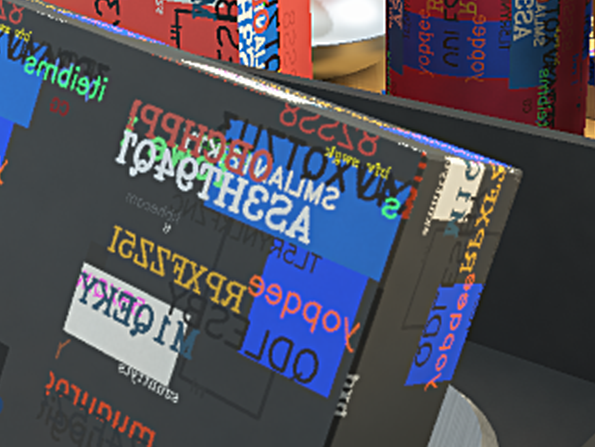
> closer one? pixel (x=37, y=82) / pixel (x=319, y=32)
Pixel (x=37, y=82)
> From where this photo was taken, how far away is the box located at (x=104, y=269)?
0.257 metres
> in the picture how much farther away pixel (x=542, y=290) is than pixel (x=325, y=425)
0.174 metres
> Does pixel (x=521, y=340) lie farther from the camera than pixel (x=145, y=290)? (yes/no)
Yes
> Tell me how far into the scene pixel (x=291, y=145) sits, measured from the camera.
0.237 metres
